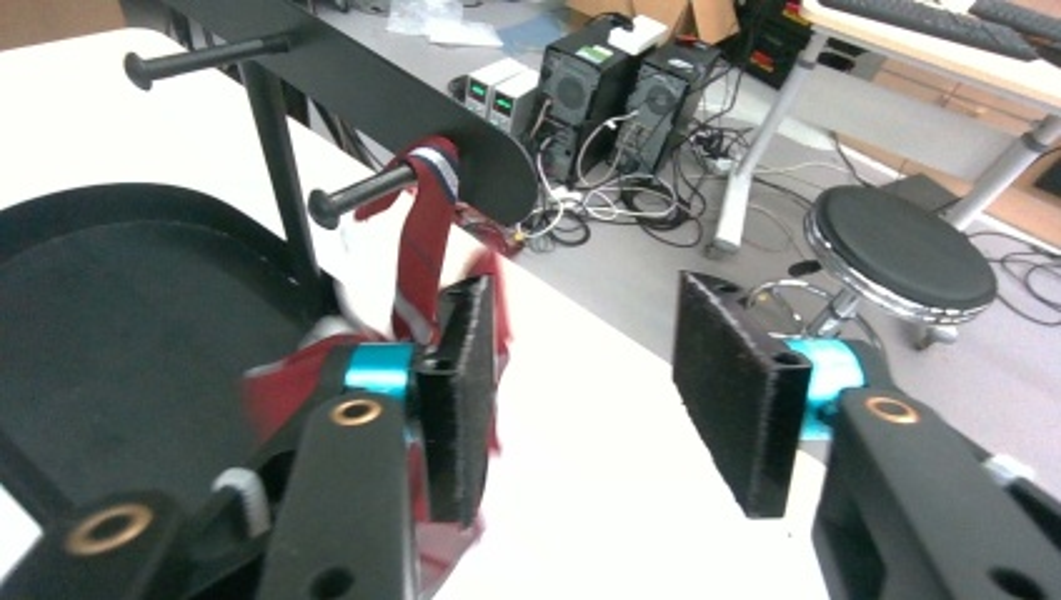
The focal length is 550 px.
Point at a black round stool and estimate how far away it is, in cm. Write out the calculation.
Position in the image: (902, 256)
Edges: (816, 259), (991, 271)
Size in the image = √((991 - 816)² + (271 - 259)²) = 175 px
Actual size ≈ 29.9 cm
Depth = focal length × actual size / size in the image = 550 × 29.9 / 175 = 94.0 cm
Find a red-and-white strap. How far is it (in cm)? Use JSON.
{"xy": [419, 236], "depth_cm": 11.1}
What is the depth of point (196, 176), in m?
0.38
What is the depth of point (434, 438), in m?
0.08
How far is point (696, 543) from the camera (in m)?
0.27
